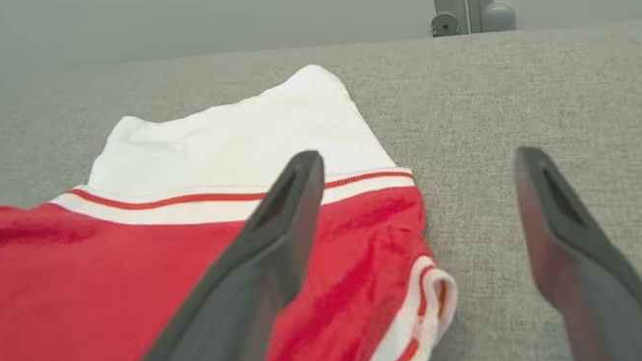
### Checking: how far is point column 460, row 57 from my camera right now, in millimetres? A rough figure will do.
271

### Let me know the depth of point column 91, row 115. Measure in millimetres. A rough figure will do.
334

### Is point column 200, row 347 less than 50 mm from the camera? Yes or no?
No.

